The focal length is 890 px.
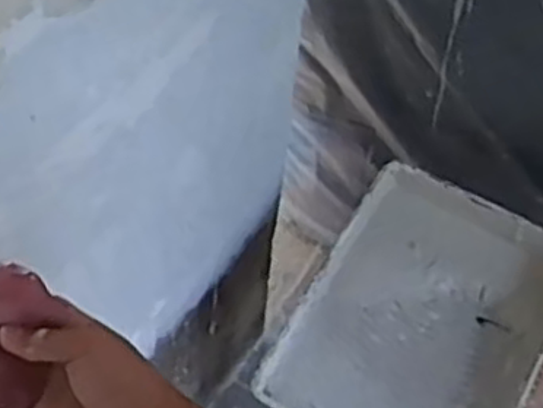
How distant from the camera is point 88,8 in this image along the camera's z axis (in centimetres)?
59.5

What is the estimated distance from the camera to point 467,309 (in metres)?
1.114

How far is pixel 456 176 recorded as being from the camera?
1.212m

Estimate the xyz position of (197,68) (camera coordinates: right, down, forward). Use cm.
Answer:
(-6.5, -12.0, 77.5)

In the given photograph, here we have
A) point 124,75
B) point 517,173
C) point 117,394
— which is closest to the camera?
point 117,394

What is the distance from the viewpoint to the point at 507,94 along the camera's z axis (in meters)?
1.047

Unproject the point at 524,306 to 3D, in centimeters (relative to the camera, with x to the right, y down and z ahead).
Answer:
(31.1, 12.3, 111.8)

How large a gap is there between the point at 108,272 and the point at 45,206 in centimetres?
19.2

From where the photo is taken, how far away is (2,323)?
542 mm

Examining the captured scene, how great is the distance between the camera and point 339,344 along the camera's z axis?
107.2 centimetres

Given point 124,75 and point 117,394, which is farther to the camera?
point 124,75

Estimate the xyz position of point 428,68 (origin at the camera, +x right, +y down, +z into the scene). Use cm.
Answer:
(19.2, -16.7, 108.4)

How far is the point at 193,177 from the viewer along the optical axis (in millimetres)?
905

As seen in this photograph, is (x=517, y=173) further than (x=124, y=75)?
Yes

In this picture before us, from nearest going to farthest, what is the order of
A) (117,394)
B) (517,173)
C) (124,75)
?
(117,394) < (124,75) < (517,173)

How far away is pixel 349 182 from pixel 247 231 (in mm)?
277

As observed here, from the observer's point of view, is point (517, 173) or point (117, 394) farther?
point (517, 173)

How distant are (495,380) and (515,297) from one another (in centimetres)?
11.8

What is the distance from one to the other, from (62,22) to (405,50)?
59.2cm

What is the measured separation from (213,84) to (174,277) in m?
0.302

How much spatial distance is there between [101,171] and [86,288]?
0.451 ft

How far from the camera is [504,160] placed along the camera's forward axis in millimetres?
1144

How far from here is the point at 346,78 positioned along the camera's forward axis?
117.7 cm
